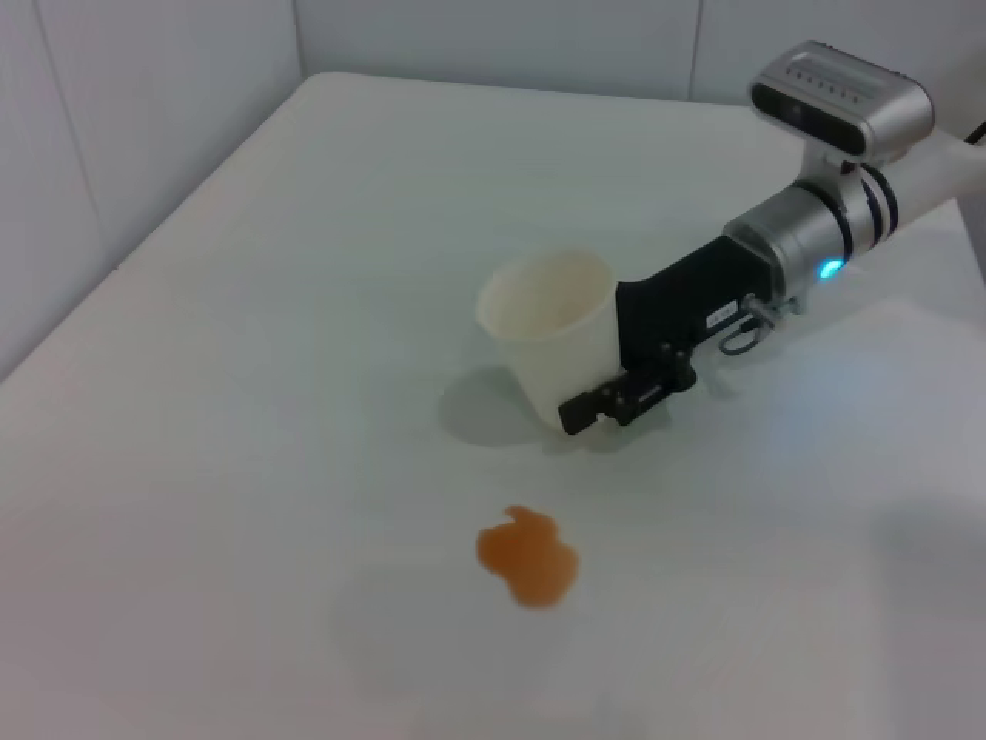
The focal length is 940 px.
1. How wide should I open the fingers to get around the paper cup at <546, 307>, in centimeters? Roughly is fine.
About 7cm, judging by the image.
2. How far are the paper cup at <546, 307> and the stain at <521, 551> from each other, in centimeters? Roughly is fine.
Roughly 13cm.
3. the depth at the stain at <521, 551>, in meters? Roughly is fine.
Its depth is about 0.47m.
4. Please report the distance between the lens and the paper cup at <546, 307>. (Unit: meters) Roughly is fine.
Its depth is about 0.51m.
